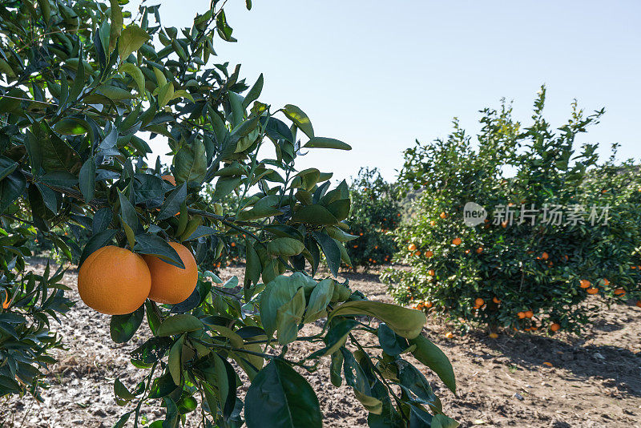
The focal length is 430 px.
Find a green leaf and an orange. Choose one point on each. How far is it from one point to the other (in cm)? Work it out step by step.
Green leaf: at (386, 315), depth: about 42.7 cm
Orange: at (114, 280), depth: about 50.2 cm
Offset in the image plane: about 30.9 cm
Depth offset = 50.2 - 42.7 = 7.5 cm
Distance = sqrt(offset in the image plane^2 + depth offset^2) = sqrt(30.9^2 + 7.5^2) = 31.8 cm
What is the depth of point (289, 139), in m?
0.622
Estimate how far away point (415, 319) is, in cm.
42.4
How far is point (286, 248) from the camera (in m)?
0.549
